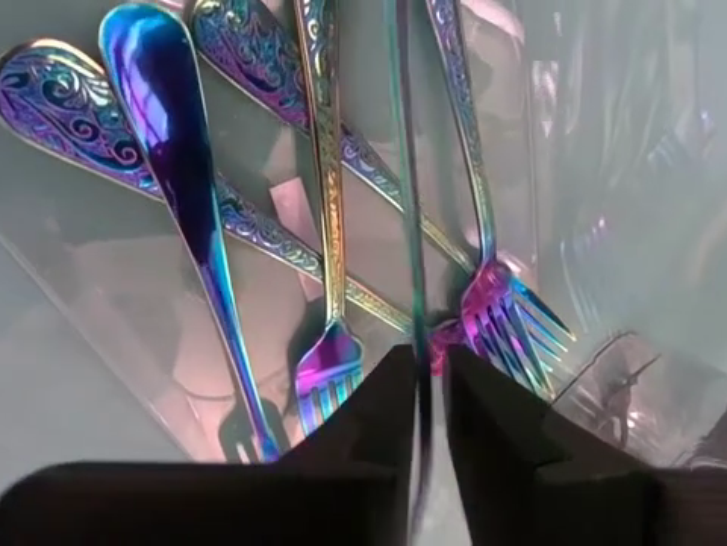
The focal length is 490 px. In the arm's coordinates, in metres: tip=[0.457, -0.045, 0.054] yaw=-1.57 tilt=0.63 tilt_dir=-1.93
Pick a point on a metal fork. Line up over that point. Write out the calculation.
Metal fork: at (505, 311)
Going straight down, the gripper lands at: (330, 278)
Gap right in the image: about 0.076 m
Gap up in the image: about -0.041 m
Image right, in the arm's axes = (cos(yaw), sin(yaw)) = (cos(-1.57), sin(-1.57)) = (0.001, -1.000)
Image up, in the arm's axes = (-sin(yaw), cos(yaw)) = (1.000, 0.001)
Move = gap right * image right + gap up * image up = 0.076 * (0.001, -1.000) + (-0.041) * (1.000, 0.001) = (-0.041, -0.076) m
Goal = tip + move = (0.457, -0.045) + (-0.041, -0.076) = (0.416, -0.121) m
Distance to move = sqrt((-0.041)^2 + (-0.076)^2) = 0.086 m
Lined up already (within 0.02 m)? 0.086 >= 0.02, so no
